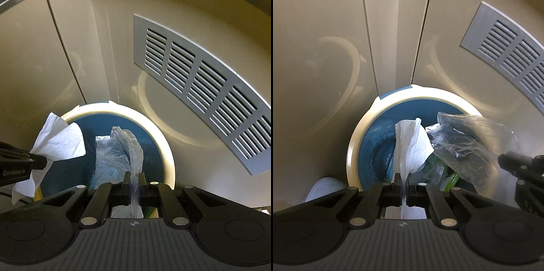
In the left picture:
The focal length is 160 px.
Input: what is distance between pixel (x=92, y=29) and pixel (x=141, y=113)
Use centimetres.
Output: approximately 20.5 cm
Input: What's the z-distance of pixel (x=70, y=200) from the camera (centimetres)?
Output: approximately 6.9 cm
Input: Give me the range from the camera to pixel (x=199, y=106). Use centimetres.
Output: approximately 17.5 cm
